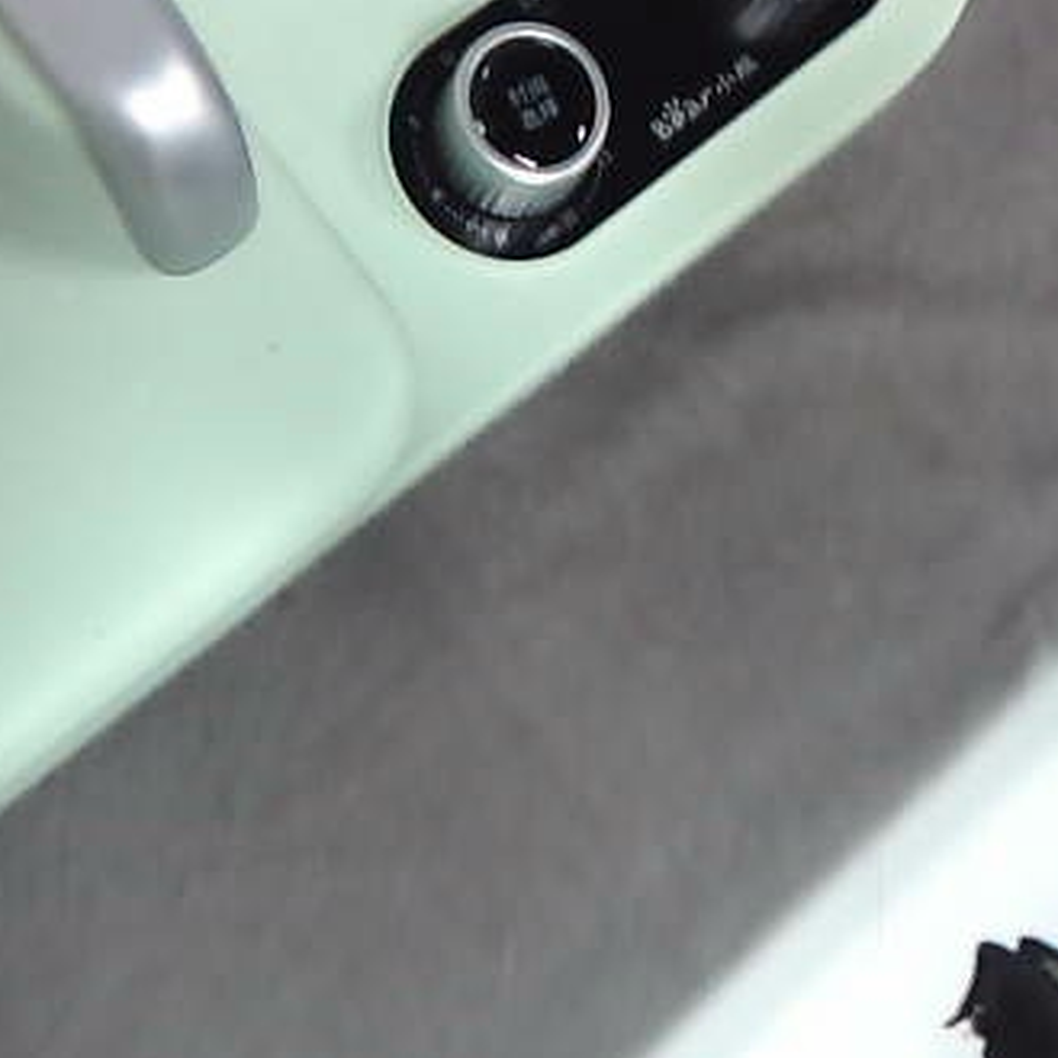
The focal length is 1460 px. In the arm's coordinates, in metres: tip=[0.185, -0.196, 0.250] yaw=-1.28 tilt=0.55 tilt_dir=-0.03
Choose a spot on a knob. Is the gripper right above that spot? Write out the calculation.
Knob: at (522, 123)
Where the gripper would land: (289, 915)
Offset right in the picture ≈ 0.038 m
Offset up in the picture ≈ 0.159 m
Picture right, in the arm's axes = (cos(yaw), sin(yaw)) = (cos(-1.28), sin(-1.28)) = (0.287, -0.958)
Picture up, in the arm's axes = (-sin(yaw), cos(yaw)) = (0.958, 0.287)
Move = offset right · picture right + offset up · picture up = 0.038 · (0.287, -0.958) + 0.159 · (0.958, 0.287) = (0.163, 0.009) m
New position = tip + move = (0.185, -0.196) + (0.163, 0.009) = (0.348, -0.187) m
Distance to move = √(0.163² + 0.009²) = 0.163 m
Lined up (within 0.02 m)? 0.163 ≥ 0.02, so no
